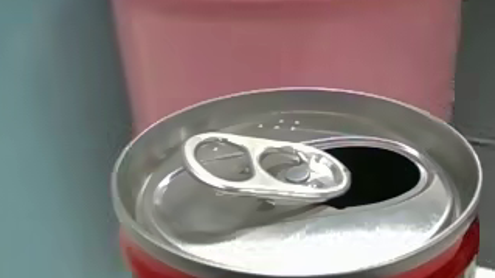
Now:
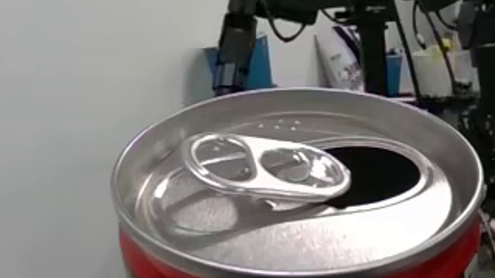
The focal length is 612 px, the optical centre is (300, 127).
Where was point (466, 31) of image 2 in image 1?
out of view
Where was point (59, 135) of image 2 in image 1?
out of view
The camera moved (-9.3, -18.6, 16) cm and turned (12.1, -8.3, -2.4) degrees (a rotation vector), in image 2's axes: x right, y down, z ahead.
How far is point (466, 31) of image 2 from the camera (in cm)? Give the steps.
Same point in image 1: out of view, so can't triangulate
Estimated depth ≈ 79.5 cm
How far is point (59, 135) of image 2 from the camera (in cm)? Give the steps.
Same point in image 1: out of view, so can't triangulate
Estimated depth ≈ 147.5 cm
